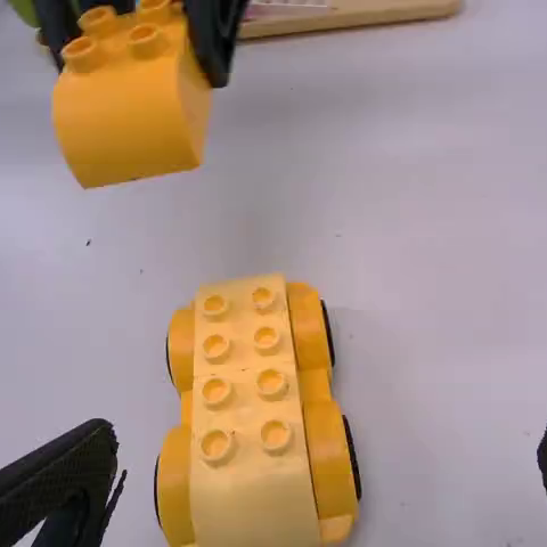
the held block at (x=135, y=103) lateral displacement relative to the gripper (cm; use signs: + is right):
-4.6
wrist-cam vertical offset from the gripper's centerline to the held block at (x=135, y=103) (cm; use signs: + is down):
-6.5
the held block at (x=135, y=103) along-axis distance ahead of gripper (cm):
4.0
